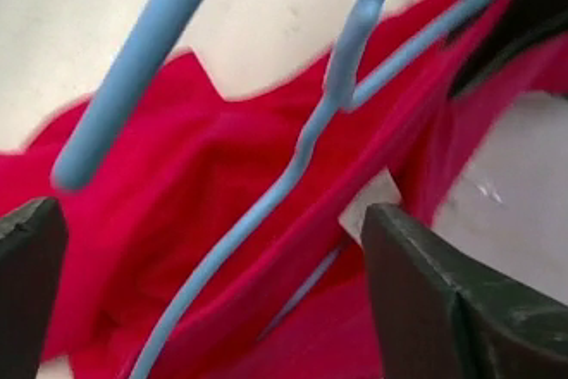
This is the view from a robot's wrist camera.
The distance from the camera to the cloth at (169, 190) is 38.3 centimetres.
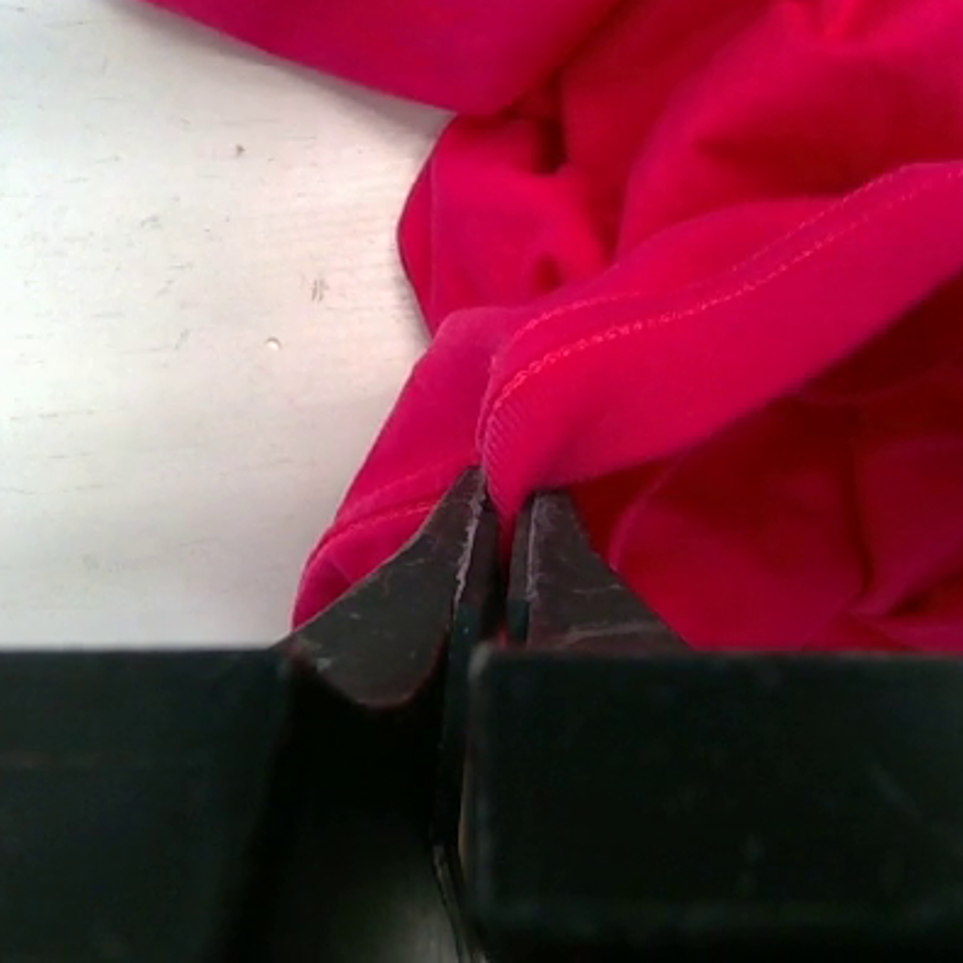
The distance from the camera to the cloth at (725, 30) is 21.2 centimetres.
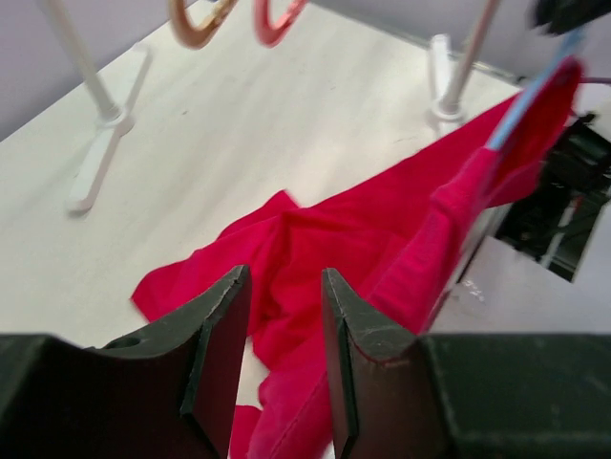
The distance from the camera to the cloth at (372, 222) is 48.3 centimetres.
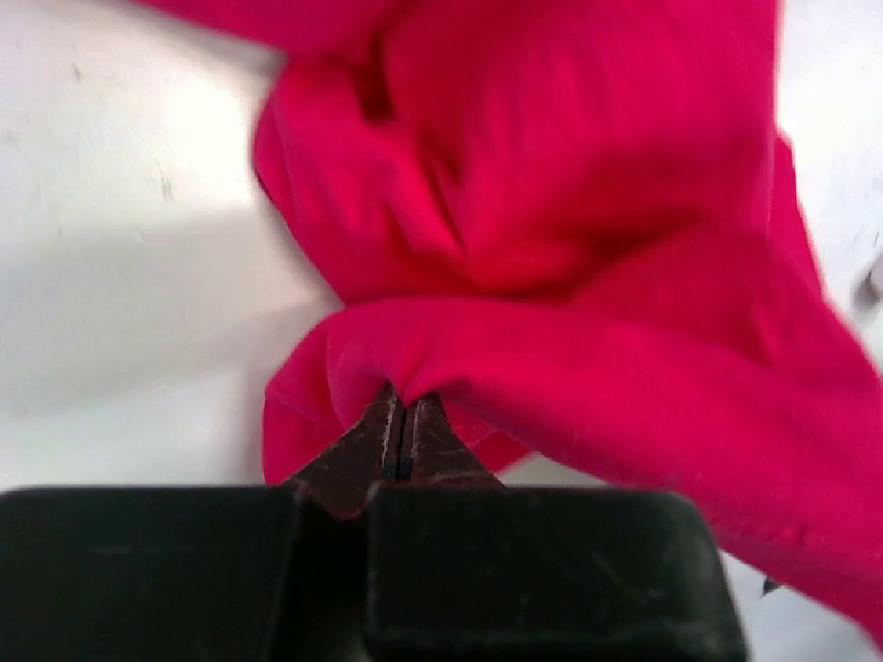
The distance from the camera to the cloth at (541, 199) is 18.8 centimetres.
